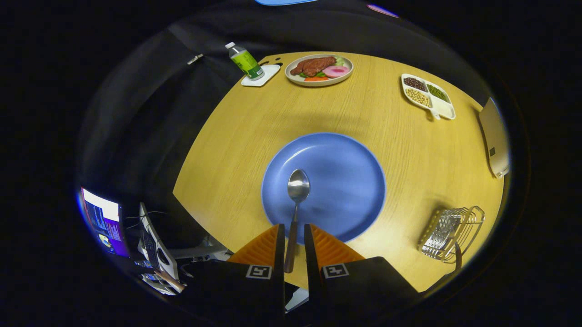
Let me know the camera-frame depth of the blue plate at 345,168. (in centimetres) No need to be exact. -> 25 cm
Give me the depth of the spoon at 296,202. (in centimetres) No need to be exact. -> 25 cm
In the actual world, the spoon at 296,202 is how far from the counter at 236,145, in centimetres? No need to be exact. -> 23 cm
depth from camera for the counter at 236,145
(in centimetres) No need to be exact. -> 36 cm
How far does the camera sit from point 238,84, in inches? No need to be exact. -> 19 in
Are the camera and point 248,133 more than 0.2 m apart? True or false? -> true
